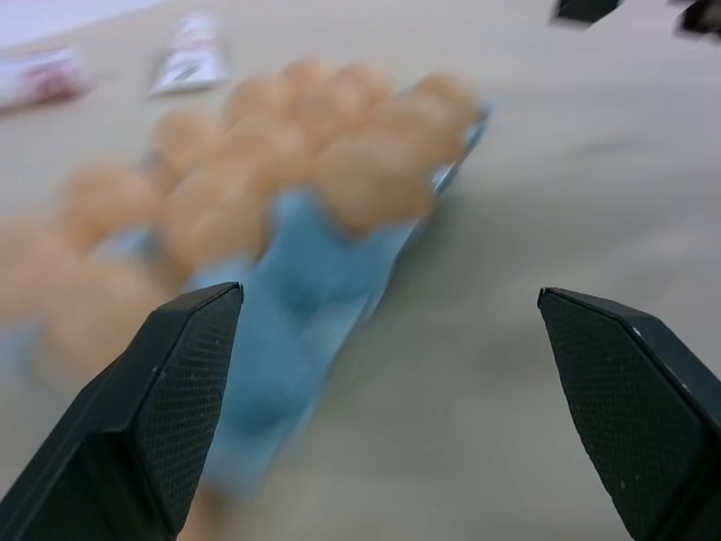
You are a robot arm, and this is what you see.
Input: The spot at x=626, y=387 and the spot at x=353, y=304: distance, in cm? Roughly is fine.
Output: Roughly 11 centimeters.
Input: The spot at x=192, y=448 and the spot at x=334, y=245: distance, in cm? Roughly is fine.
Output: Roughly 11 centimeters.
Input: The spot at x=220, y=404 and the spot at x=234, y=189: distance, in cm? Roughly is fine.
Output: Roughly 11 centimeters.
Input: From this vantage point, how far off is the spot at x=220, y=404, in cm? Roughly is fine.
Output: 9 centimeters or so.
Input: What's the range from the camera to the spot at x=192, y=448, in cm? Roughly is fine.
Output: Estimated at 7 centimeters.
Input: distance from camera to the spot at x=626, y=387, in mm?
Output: Close to 71 millimeters.
